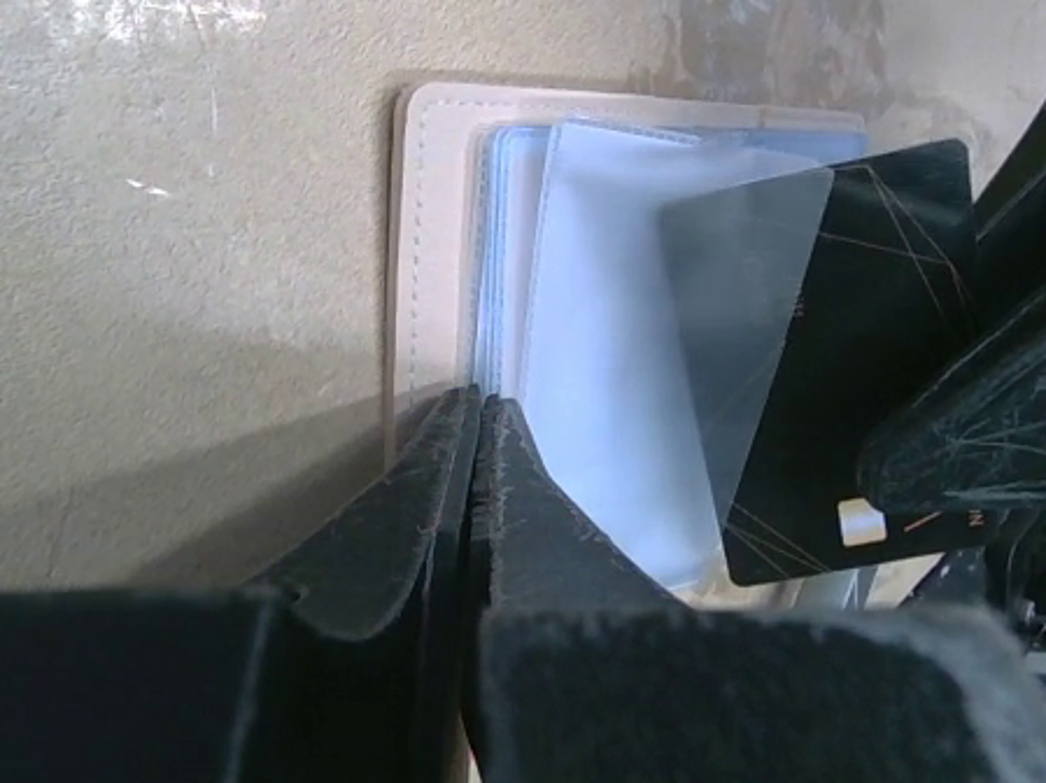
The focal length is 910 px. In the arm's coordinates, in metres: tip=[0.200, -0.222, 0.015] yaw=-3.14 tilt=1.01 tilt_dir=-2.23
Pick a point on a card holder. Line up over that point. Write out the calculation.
Card holder: at (446, 257)
Going straight down, the gripper lands at: (452, 405)
Error right in the picture ≈ -0.003 m
Error up in the picture ≈ 0.026 m
Picture right, in the arm's axes = (cos(yaw), sin(yaw)) = (cos(-3.14), sin(-3.14)) = (-1.000, -0.002)
Picture up, in the arm's axes = (-sin(yaw), cos(yaw)) = (0.002, -1.000)
Move = error right × picture right + error up × picture up = -0.003 × (-1.000, -0.002) + 0.026 × (0.002, -1.000) = (0.003, -0.026) m
Target = tip + move = (0.200, -0.222) + (0.003, -0.026) = (0.203, -0.248) m
Distance to move = √(0.003² + (-0.026)²) = 0.026 m
Lined up already (within 0.02 m)? 0.026 ≥ 0.02, so no
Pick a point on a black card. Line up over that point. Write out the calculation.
Black card: at (851, 348)
Going straight down, the gripper lands at: (452, 405)
Error right in the picture ≈ 0.066 m
Error up in the picture ≈ 0.007 m
Picture right, in the arm's axes = (cos(yaw), sin(yaw)) = (cos(-3.14), sin(-3.14)) = (-1.000, -0.002)
Picture up, in the arm's axes = (-sin(yaw), cos(yaw)) = (0.002, -1.000)
Move = error right × picture right + error up × picture up = 0.066 × (-1.000, -0.002) + 0.007 × (0.002, -1.000) = (-0.066, -0.007) m
Target = tip + move = (0.200, -0.222) + (-0.066, -0.007) = (0.134, -0.229) m
Distance to move = √((-0.066)² + (-0.007)²) = 0.066 m
Lined up already (within 0.02 m)? 0.066 ≥ 0.02, so no
